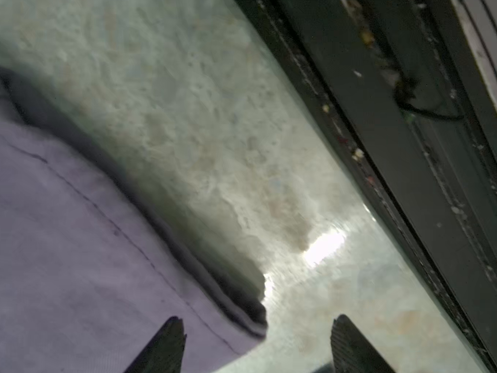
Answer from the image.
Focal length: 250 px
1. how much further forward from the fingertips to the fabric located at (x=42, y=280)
Approx. 23 mm.
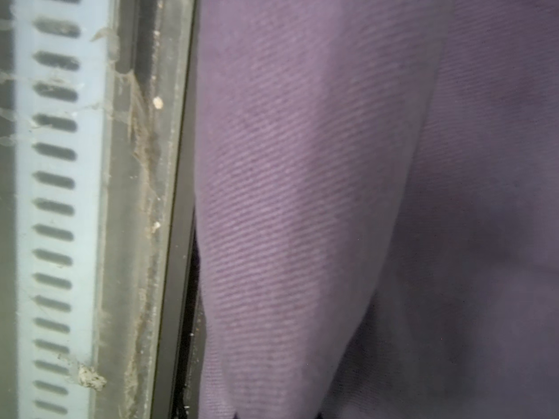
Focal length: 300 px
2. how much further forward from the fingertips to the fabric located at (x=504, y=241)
Approx. 27 mm.
